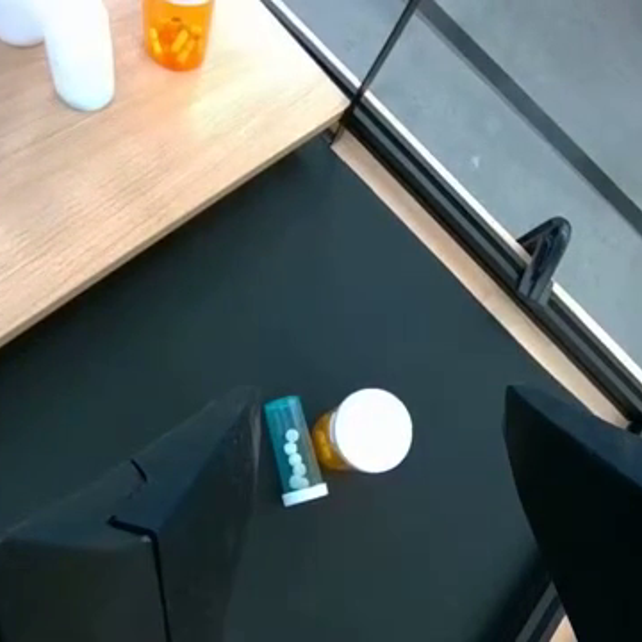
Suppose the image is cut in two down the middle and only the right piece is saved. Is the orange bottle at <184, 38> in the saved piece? no
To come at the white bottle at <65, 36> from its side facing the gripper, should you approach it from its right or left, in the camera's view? right
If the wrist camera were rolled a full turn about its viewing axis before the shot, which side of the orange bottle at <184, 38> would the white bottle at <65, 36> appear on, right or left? left
